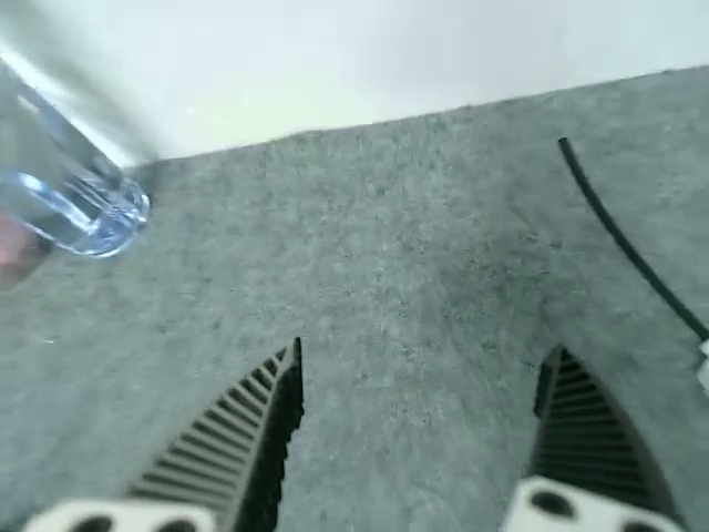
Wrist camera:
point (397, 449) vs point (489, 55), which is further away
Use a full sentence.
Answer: Measured from the camera, the farther of point (397, 449) and point (489, 55) is point (489, 55).
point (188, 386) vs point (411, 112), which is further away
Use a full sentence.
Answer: Measured from the camera, the farther of point (188, 386) and point (411, 112) is point (411, 112).
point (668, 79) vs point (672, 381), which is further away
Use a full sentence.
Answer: Measured from the camera, the farther of point (668, 79) and point (672, 381) is point (668, 79).
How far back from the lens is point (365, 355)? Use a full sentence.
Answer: The camera sees point (365, 355) at a depth of 278 millimetres.
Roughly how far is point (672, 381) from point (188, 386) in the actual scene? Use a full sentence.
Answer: The segment joining point (672, 381) and point (188, 386) has a length of 257 millimetres.
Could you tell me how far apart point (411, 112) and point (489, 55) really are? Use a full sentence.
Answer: distance from point (411, 112) to point (489, 55) is roughly 59 millimetres
